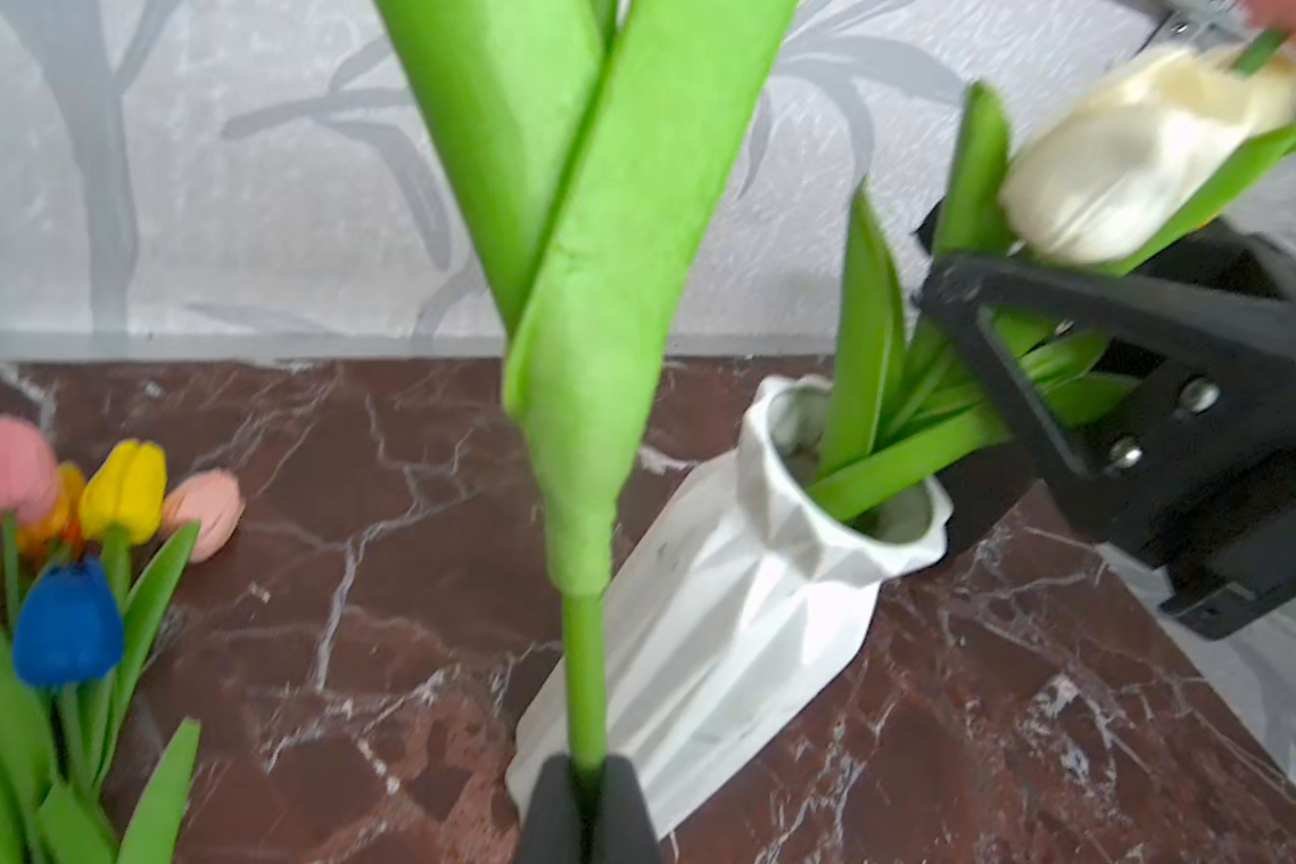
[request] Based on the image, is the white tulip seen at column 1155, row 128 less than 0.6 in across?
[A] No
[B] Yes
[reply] [A]
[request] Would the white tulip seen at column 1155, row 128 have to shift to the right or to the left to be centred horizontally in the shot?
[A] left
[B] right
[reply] [A]
